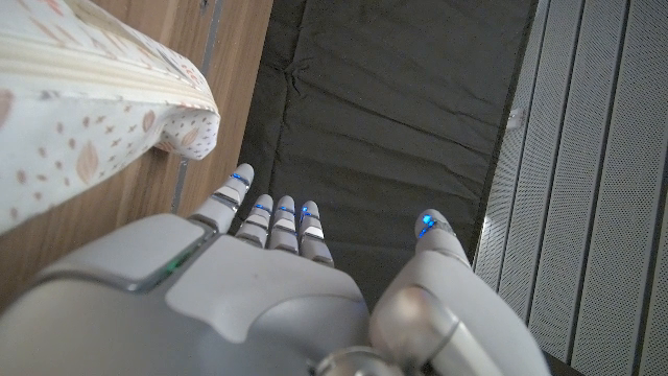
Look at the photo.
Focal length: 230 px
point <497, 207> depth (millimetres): 1561
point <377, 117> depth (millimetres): 708
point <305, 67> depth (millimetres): 628
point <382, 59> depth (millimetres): 706
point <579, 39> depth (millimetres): 1321
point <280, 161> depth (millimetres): 615
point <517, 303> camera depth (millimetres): 1316
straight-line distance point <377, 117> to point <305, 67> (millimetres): 248
